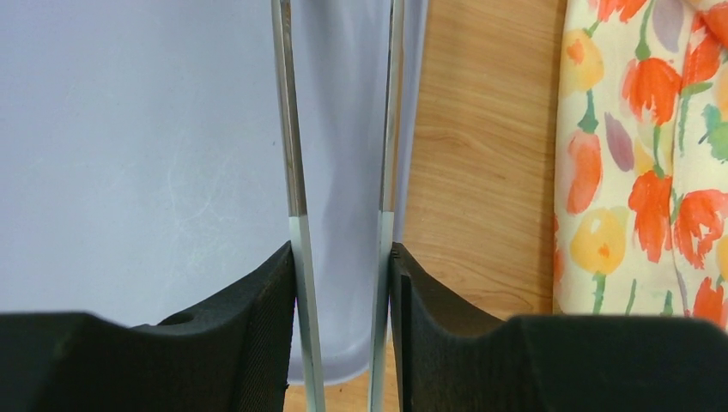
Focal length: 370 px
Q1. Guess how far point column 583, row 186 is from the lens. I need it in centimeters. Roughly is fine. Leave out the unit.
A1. 17

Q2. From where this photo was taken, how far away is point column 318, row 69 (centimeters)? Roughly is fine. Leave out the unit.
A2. 17

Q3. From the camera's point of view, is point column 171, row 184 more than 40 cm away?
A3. no

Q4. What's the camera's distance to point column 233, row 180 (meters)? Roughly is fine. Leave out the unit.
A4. 0.18

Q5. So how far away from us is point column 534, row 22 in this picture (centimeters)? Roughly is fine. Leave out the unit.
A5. 17

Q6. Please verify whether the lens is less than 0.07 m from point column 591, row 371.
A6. yes

